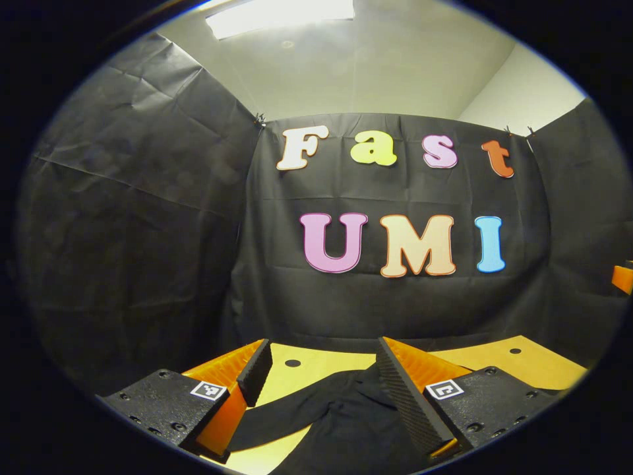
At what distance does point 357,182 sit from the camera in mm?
931

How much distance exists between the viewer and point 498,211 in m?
0.681

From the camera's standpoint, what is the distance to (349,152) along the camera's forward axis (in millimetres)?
970

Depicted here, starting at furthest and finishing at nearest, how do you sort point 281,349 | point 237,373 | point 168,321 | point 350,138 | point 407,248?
point 350,138 > point 407,248 > point 281,349 > point 168,321 > point 237,373

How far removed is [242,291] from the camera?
3.081 feet

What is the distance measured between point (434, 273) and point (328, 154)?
32.55 inches

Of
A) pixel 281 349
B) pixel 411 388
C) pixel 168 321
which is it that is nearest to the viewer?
pixel 411 388

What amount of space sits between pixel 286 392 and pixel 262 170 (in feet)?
3.798

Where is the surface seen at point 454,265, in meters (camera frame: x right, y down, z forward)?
(0.576, 0.133, 0.729)

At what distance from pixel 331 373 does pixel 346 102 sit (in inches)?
68.46

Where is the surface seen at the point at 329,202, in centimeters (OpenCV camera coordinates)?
(5.9, -18.3, 95.7)

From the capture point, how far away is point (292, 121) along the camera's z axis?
1.119 meters

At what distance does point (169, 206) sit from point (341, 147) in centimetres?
85.8

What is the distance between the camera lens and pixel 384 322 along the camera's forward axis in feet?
2.610

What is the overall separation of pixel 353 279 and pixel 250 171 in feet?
2.791

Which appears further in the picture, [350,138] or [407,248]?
[350,138]

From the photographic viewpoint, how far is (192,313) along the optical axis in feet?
2.120

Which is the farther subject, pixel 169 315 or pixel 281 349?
pixel 281 349

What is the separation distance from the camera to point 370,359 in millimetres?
574

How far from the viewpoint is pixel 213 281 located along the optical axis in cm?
79.4

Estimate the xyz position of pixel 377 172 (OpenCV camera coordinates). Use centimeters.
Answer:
(28.4, -34.8, 91.0)

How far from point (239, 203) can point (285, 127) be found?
619mm

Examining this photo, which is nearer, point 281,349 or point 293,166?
point 281,349
